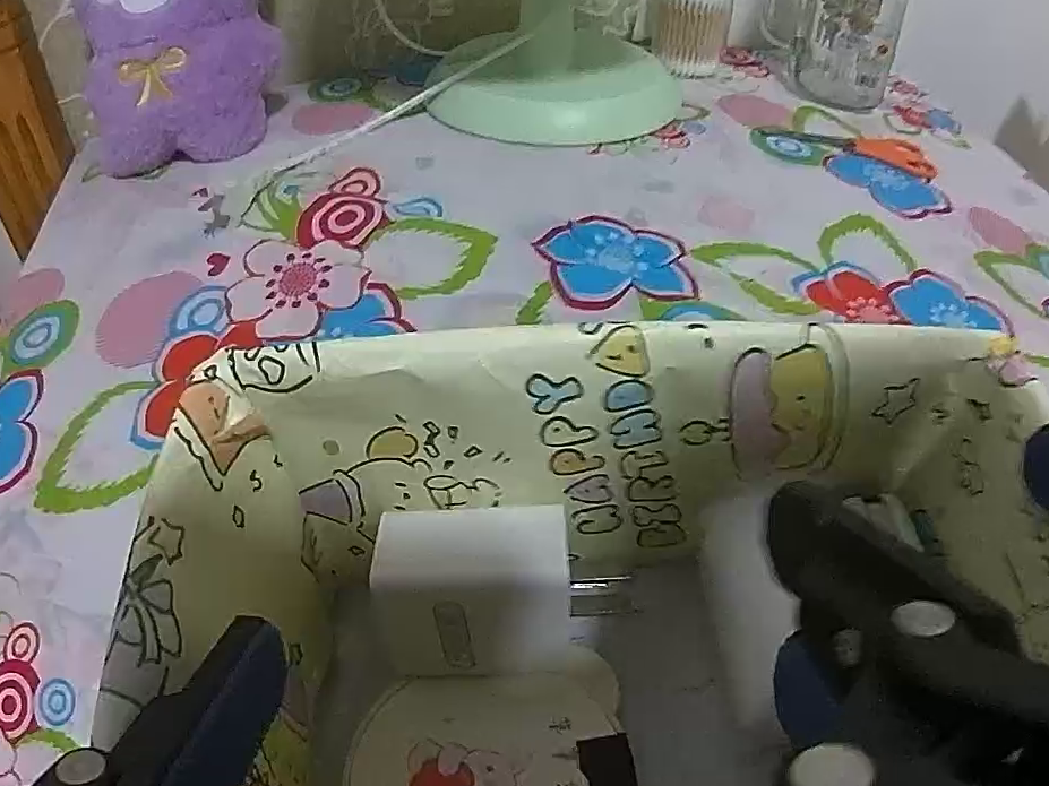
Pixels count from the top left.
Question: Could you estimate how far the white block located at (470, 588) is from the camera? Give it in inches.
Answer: Its depth is about 5.9 inches.

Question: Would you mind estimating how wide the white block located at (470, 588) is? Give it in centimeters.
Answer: Just about 4.4 centimeters.

